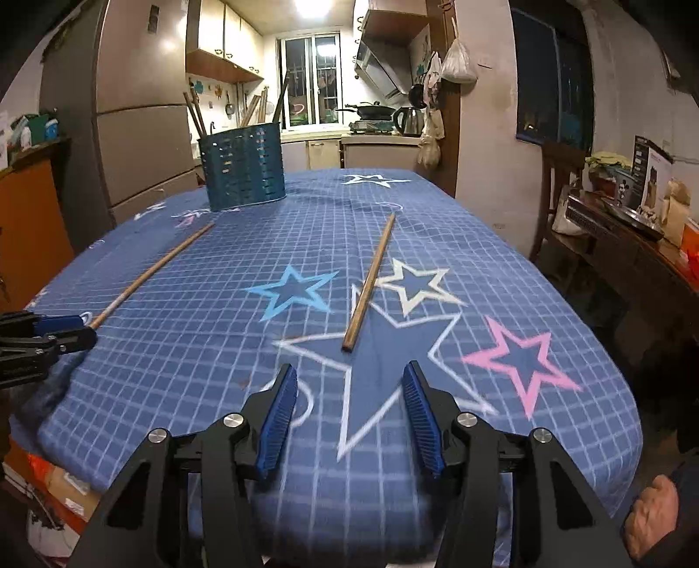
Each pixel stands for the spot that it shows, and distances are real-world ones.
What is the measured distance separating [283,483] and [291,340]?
0.085 metres

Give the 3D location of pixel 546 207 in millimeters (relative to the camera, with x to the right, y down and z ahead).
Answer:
(1188, -543, 1229)

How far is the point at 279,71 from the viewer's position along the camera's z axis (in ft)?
7.685

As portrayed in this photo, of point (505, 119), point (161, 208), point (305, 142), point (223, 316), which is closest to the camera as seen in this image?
point (223, 316)

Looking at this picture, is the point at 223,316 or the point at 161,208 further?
the point at 161,208

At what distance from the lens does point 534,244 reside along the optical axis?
142.8 cm

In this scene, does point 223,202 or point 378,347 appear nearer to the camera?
point 378,347

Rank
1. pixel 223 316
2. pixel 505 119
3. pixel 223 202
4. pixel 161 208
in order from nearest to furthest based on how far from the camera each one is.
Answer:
pixel 223 316 → pixel 223 202 → pixel 161 208 → pixel 505 119

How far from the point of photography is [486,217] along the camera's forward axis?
1336 mm

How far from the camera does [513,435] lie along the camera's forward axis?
0.069 metres

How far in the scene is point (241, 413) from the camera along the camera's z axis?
0.083 meters

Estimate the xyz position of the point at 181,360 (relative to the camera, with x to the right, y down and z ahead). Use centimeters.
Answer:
(-10.3, 3.9, 14.1)

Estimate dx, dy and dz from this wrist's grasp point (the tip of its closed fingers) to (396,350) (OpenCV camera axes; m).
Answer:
(0.026, -0.008, 0.016)

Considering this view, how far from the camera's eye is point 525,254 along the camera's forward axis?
1.480m

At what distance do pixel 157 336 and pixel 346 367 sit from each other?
0.140 metres

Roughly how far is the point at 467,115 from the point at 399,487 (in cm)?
146.0

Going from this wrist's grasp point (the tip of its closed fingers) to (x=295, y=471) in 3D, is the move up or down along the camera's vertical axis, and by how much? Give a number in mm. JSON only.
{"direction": "down", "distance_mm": 33}

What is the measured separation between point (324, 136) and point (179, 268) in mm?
2823

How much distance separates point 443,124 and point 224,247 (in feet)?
4.370

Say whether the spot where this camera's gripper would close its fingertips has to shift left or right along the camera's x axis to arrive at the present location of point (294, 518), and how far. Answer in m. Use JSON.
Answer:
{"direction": "left", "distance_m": 0.021}

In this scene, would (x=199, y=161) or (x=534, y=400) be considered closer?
(x=534, y=400)

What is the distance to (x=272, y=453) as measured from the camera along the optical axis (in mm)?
74

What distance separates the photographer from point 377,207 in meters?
0.359

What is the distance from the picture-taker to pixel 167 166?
847 millimetres

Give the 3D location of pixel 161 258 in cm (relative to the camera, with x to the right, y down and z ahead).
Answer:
(-23.1, -4.9, 27.3)

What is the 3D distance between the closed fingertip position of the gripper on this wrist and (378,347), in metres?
0.026

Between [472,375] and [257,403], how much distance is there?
4.13 inches
